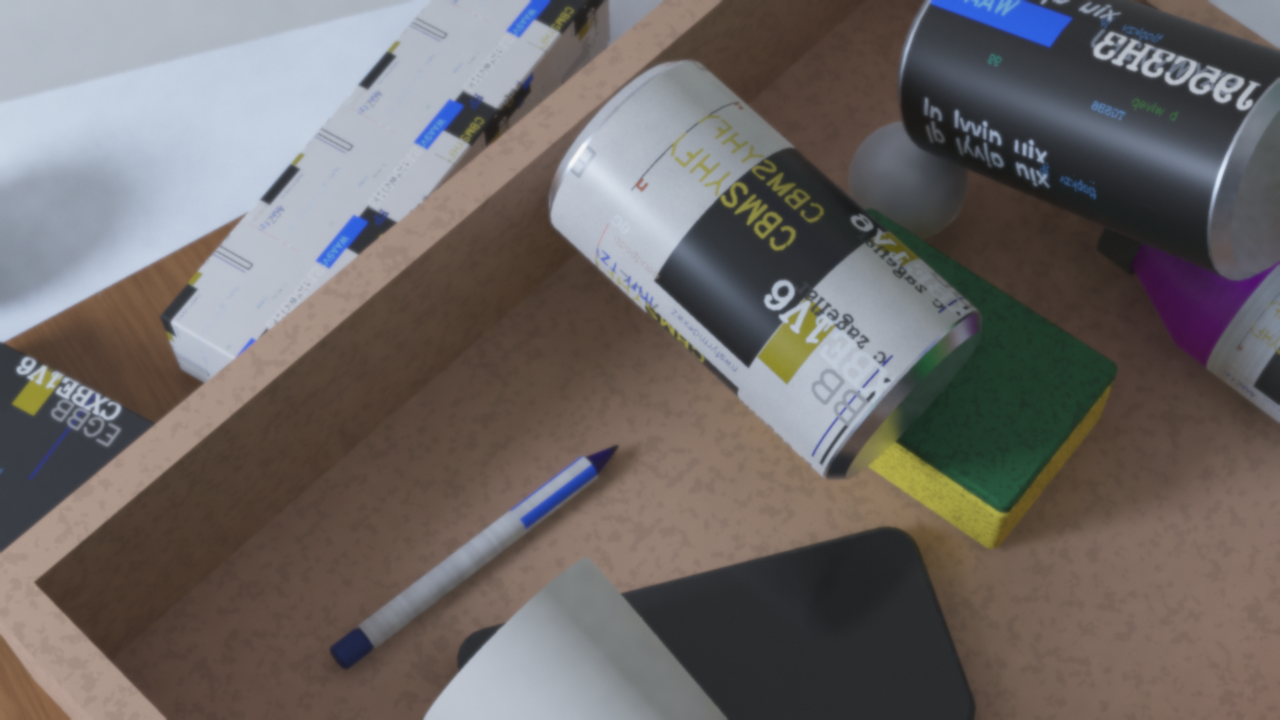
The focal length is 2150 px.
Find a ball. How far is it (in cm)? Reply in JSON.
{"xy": [906, 182], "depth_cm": 70.0}
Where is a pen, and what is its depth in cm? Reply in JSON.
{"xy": [469, 559], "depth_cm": 66.7}
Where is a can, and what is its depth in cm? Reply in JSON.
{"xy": [761, 267], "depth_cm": 60.7}
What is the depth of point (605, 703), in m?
0.578
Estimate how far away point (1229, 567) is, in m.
0.671
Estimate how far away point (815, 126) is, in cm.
75.4
